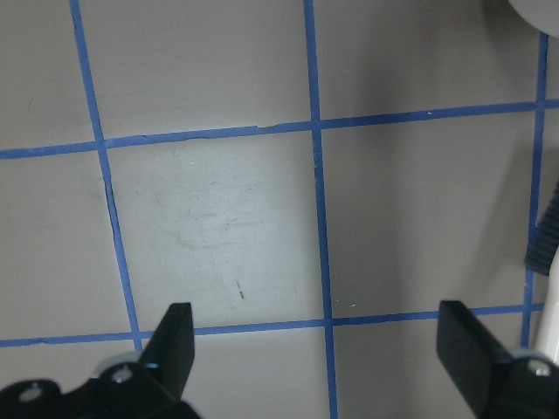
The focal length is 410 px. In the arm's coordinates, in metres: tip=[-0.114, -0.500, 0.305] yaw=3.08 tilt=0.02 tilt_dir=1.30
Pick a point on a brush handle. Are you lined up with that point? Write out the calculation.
Brush handle: pixel (546, 333)
Spot straight below the gripper: (304, 182)
Offset right in the image ≈ 0.262 m
Offset up in the image ≈ -0.163 m
Image right, in the arm's axes = (cos(yaw), sin(yaw)) = (cos(3.08), sin(3.08)) = (-0.998, 0.062)
Image up, in the arm's axes = (-sin(yaw), cos(yaw)) = (-0.062, -0.998)
Move = offset right * image right + offset up * image up = 0.262 * (-0.998, 0.062) + (-0.163) * (-0.062, -0.998) = (-0.251, 0.179) m
Target = tip + move = (-0.114, -0.500) + (-0.251, 0.179) = (-0.365, -0.321) m
Distance to move = sqrt((-0.251)^2 + 0.179^2) = 0.308 m
Lined up (within 0.02 m)? 0.308 >= 0.02, so no
